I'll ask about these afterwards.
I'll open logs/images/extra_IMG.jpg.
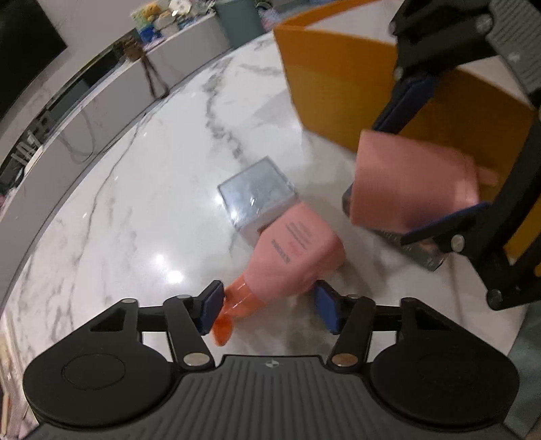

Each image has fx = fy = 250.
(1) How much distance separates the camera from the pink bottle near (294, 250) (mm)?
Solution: 148
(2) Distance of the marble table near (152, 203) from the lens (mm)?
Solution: 267
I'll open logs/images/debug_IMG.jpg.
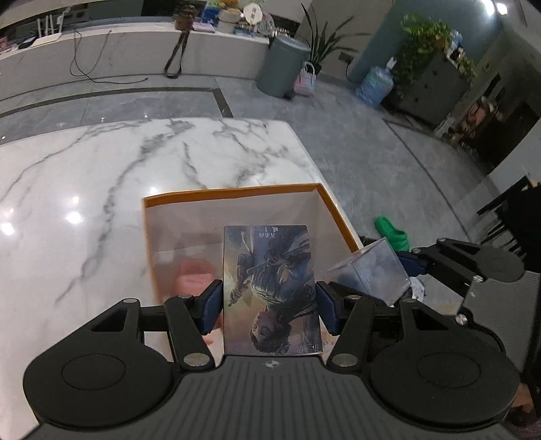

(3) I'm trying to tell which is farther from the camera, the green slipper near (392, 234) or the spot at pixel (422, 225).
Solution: spot at pixel (422, 225)
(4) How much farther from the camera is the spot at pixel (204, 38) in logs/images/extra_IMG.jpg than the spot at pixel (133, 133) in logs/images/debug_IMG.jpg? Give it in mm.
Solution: 880
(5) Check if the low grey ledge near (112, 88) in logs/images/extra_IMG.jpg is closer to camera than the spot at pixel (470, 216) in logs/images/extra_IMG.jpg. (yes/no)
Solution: No.
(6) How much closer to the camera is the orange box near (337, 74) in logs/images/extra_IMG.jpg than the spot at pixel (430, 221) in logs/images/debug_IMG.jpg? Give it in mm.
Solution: 1266
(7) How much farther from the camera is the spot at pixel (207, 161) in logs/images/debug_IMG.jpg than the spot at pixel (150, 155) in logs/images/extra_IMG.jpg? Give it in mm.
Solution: 114
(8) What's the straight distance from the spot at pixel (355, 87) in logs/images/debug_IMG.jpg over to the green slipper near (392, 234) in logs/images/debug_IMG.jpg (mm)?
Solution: 1902
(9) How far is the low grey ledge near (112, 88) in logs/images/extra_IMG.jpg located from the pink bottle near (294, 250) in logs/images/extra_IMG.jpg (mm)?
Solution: 1560
